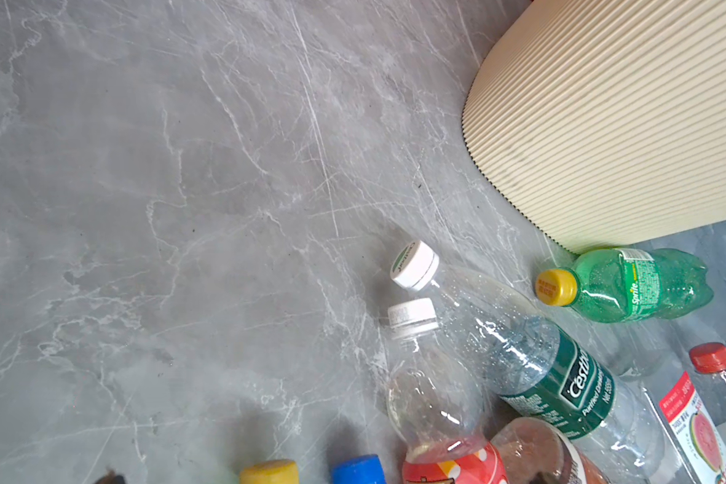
[request] What size is the small green bottle along its longest edge? Reply in plain English.
[reply] It measures roughly 15.1 cm.
